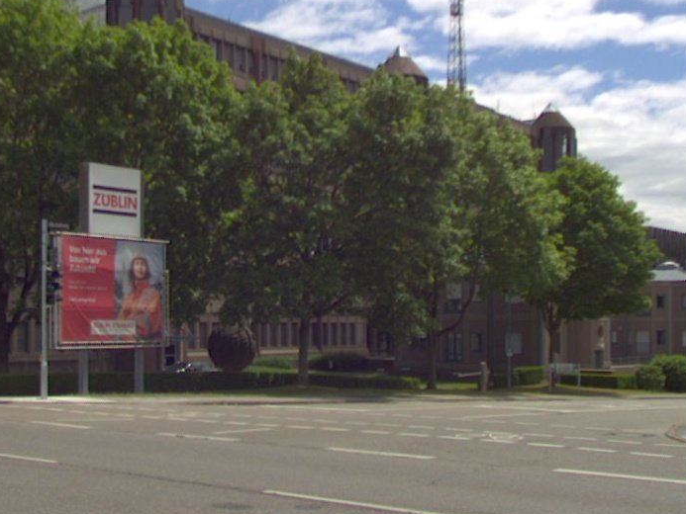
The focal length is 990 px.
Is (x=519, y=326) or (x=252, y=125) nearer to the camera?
(x=252, y=125)

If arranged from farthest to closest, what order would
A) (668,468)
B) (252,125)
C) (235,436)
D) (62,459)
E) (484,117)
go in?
(484,117) → (252,125) → (235,436) → (668,468) → (62,459)

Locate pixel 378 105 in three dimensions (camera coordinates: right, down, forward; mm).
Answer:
(1059, -4672, 32120)

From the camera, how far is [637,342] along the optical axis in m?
80.6

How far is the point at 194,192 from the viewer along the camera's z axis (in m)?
33.6

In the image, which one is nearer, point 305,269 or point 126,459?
point 126,459

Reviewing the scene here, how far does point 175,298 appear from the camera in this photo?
33.1m

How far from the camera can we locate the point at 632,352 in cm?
8094

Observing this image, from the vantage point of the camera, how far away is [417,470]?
11.0 metres

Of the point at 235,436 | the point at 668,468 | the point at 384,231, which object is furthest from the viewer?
the point at 384,231

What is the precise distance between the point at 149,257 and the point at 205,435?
16.1 metres

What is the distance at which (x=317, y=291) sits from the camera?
30509 mm

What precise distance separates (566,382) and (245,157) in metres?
29.5

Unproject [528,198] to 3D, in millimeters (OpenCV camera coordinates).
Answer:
(6827, -2139, 38738)

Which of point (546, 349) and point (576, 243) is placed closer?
point (576, 243)

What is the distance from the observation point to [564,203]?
1589 inches

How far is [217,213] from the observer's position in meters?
33.4

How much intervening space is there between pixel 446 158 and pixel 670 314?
3986 cm

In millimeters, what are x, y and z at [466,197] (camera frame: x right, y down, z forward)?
(4451, -2139, 37575)

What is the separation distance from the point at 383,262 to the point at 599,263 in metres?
24.5

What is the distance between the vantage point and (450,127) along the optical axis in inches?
1325

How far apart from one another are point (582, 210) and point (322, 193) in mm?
15926

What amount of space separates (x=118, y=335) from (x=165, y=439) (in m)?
15.5
